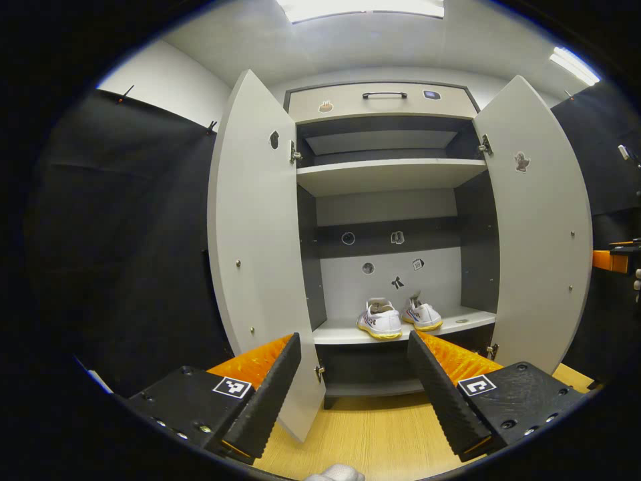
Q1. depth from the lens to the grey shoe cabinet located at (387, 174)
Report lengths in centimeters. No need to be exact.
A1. roughly 48 cm

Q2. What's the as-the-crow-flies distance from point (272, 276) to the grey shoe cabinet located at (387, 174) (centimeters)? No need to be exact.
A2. roughly 38 cm

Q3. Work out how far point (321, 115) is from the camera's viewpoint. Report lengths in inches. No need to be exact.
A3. roughly 17 in

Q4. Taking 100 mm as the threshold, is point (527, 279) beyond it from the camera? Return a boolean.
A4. true

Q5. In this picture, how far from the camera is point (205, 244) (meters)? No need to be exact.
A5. roughly 0.90 m

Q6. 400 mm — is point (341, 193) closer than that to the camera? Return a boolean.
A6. false

